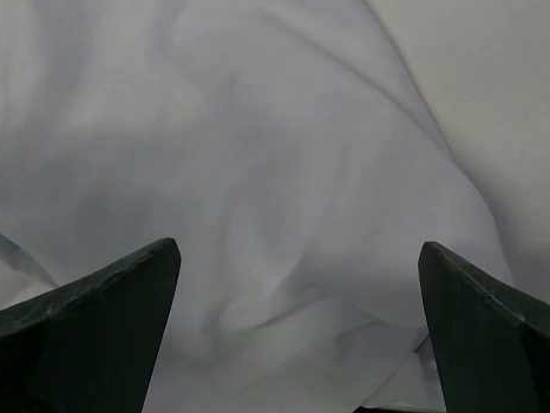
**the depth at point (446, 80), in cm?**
20.9

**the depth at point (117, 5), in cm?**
28.8

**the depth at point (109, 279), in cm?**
11.0

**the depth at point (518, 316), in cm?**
8.2

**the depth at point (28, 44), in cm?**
32.0

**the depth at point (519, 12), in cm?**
19.5

